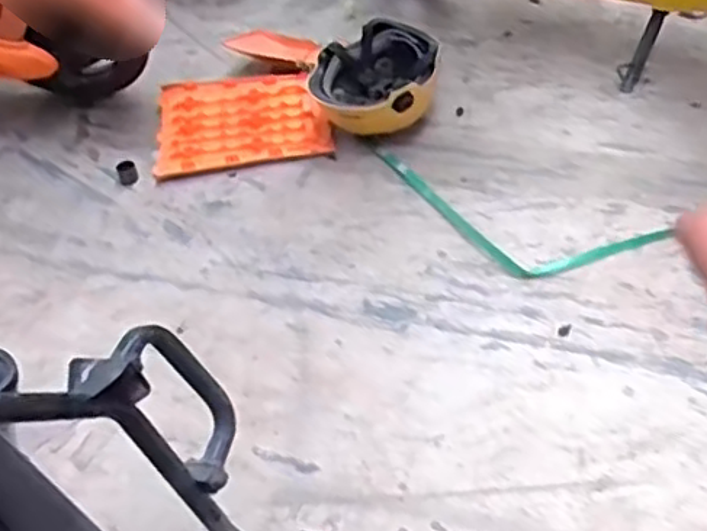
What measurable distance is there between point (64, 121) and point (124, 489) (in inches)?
35.63

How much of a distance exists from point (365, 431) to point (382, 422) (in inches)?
1.08

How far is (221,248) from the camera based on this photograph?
4.471 ft

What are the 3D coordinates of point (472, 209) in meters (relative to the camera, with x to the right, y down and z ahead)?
(0.207, -0.097, 1.402)

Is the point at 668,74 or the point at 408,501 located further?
the point at 668,74

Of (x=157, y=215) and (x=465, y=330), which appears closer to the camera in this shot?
(x=465, y=330)

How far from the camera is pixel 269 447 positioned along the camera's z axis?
1.098m

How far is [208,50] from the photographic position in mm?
1933

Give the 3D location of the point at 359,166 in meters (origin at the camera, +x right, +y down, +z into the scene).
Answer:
(0.011, -0.184, 1.501)

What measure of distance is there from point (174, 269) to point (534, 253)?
585 mm

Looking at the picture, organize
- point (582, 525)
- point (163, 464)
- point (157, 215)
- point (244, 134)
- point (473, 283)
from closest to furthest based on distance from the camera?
1. point (163, 464)
2. point (582, 525)
3. point (473, 283)
4. point (157, 215)
5. point (244, 134)

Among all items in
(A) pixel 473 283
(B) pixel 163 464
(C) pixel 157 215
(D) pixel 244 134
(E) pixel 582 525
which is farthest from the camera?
(D) pixel 244 134

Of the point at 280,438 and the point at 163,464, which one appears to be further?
the point at 280,438

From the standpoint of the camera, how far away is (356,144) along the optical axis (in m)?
1.545

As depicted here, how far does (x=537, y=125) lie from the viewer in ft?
5.131

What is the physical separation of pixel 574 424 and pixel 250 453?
430 mm

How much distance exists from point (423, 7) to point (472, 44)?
205 millimetres

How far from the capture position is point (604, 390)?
109.3 cm

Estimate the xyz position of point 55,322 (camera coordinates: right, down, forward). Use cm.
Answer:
(-45.5, 8.7, 126.4)

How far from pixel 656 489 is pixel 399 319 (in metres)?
0.427

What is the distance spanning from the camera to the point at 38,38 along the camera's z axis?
1.536 metres

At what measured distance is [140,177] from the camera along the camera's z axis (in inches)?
58.45

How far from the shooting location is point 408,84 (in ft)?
4.699
